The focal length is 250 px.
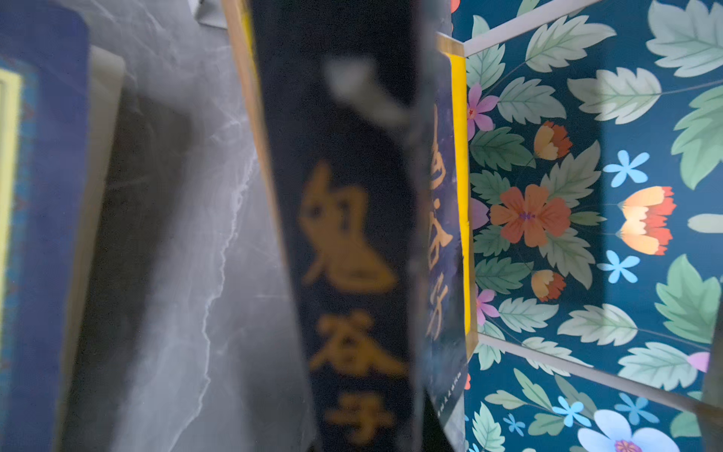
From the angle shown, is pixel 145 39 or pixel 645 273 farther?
pixel 645 273

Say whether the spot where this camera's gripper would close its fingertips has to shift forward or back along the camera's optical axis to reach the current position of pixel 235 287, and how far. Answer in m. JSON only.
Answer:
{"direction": "forward", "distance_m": 0.034}

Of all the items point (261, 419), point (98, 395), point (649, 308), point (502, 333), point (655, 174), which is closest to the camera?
point (98, 395)

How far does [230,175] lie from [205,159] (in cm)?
1.2

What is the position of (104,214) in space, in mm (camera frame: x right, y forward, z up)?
(-100, 93, 1)

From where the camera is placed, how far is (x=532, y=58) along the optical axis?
0.910 ft

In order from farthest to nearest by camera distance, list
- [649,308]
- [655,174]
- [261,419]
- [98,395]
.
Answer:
[649,308] > [655,174] > [261,419] > [98,395]

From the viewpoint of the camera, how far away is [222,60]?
0.388 feet

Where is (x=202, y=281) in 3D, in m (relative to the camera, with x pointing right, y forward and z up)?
(-0.081, 0.117, -0.028)

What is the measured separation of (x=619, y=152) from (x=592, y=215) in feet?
0.204

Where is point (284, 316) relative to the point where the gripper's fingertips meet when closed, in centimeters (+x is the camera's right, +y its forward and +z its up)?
(-5.4, 5.5, -0.4)

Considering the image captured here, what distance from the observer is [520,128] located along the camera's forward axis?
296 millimetres

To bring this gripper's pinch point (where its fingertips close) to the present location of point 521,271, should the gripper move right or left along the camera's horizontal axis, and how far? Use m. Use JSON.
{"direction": "right", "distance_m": 0.184}

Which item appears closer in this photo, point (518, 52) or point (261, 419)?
point (261, 419)

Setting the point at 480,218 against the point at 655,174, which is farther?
the point at 480,218

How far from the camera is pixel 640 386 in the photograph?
207 mm

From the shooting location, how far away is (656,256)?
246 millimetres

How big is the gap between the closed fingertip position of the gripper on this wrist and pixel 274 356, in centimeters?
8.2

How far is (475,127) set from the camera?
0.326m

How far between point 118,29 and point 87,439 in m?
0.140

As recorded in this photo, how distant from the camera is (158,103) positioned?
102mm

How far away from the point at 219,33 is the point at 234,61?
0.011 m

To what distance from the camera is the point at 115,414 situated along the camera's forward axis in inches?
3.85

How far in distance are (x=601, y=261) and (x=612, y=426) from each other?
0.189 metres

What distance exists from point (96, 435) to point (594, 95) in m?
0.403

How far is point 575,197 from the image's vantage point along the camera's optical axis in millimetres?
277

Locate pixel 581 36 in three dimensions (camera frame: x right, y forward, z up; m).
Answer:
(0.200, 0.250, 0.168)
